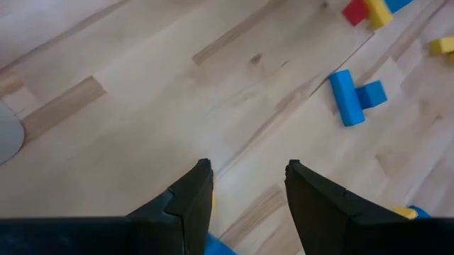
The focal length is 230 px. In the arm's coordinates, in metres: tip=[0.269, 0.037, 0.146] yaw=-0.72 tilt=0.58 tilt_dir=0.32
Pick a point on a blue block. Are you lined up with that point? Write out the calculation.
Blue block: pixel (352, 115)
Spot straight below the gripper: (195, 165)
Error right in the image ≈ 0.207 m
Error up in the image ≈ 0.066 m
Image right, in the arm's axes = (cos(yaw), sin(yaw)) = (cos(-0.72), sin(-0.72)) = (0.752, -0.659)
Image up, in the arm's axes = (-sin(yaw), cos(yaw)) = (0.659, 0.752)
Move = error right × image right + error up × image up = 0.207 × (0.752, -0.659) + 0.066 × (0.659, 0.752) = (0.199, -0.087) m
Target = tip + move = (0.269, 0.037) + (0.199, -0.087) = (0.468, -0.050) m
Distance to move = √(0.199² + (-0.087)²) = 0.217 m
Lined up (within 0.02 m)? 0.217 ≥ 0.02, so no
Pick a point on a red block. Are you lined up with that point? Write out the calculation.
Red block: pixel (355, 13)
Spot straight below the gripper: (195, 165)
Error right in the image ≈ 0.236 m
Error up in the image ≈ 0.225 m
Image right, in the arm's axes = (cos(yaw), sin(yaw)) = (cos(-0.72), sin(-0.72)) = (0.752, -0.659)
Image up, in the arm's axes = (-sin(yaw), cos(yaw)) = (0.659, 0.752)
Move = error right × image right + error up × image up = 0.236 × (0.752, -0.659) + 0.225 × (0.659, 0.752) = (0.326, 0.014) m
Target = tip + move = (0.269, 0.037) + (0.326, 0.014) = (0.595, 0.051) m
Distance to move = √(0.326² + 0.014²) = 0.326 m
Lined up (within 0.02 m)? 0.326 ≥ 0.02, so no
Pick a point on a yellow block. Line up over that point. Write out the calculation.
Yellow block: pixel (380, 16)
Spot straight below the gripper: (195, 165)
Error right in the image ≈ 0.272 m
Error up in the image ≈ 0.221 m
Image right, in the arm's axes = (cos(yaw), sin(yaw)) = (cos(-0.72), sin(-0.72)) = (0.752, -0.659)
Image up, in the arm's axes = (-sin(yaw), cos(yaw)) = (0.659, 0.752)
Move = error right × image right + error up × image up = 0.272 × (0.752, -0.659) + 0.221 × (0.659, 0.752) = (0.350, -0.013) m
Target = tip + move = (0.269, 0.037) + (0.350, -0.013) = (0.619, 0.024) m
Distance to move = √(0.350² + (-0.013)²) = 0.350 m
Lined up before moving (within 0.02 m)? 0.350 ≥ 0.02, so no
